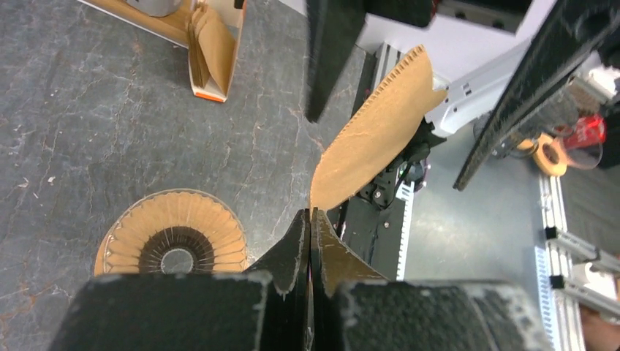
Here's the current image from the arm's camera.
Q1. What's the range from the camera to the spot at (504, 80), in m?
A1. approximately 0.389 metres

Q2. How far back from the lens is the spot at (121, 256), in m?
A2. approximately 0.250 metres

Q3. How far from the camera would you say the spot at (235, 103) is, in m?
A3. approximately 0.516 metres

Q4. the depth at the spot at (310, 183), in m?
A4. approximately 0.521 metres

Q5. Along the viewing direction, how far away is the spot at (102, 248), in m?
A5. approximately 0.249 metres

Q6. which is nearer, the spot at (173, 119) or the spot at (352, 63)
A6. the spot at (173, 119)

Q7. Quick check: how far is the spot at (121, 256) from the spot at (352, 63), in m?
A7. approximately 0.572 metres

